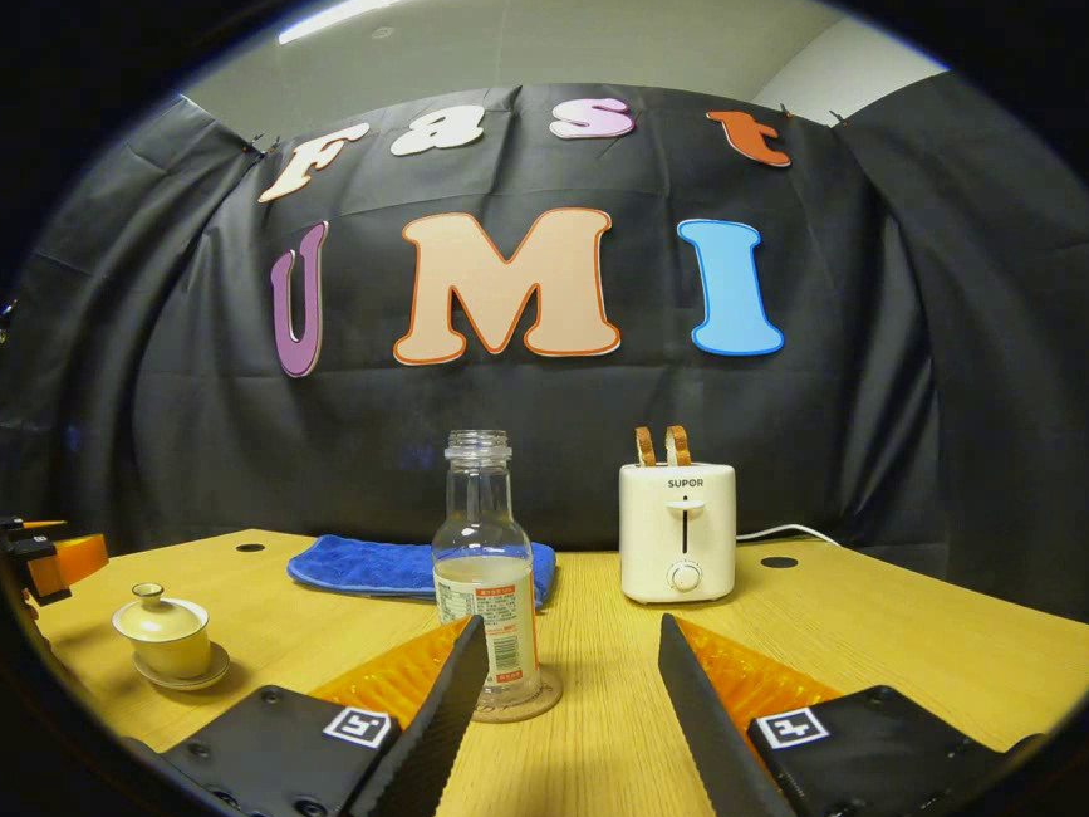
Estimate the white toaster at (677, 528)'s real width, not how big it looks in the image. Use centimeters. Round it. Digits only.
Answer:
12
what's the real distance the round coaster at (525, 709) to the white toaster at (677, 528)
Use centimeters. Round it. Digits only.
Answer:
24
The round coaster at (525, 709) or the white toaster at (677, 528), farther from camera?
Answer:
white toaster
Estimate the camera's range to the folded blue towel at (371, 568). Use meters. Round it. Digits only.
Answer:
0.42
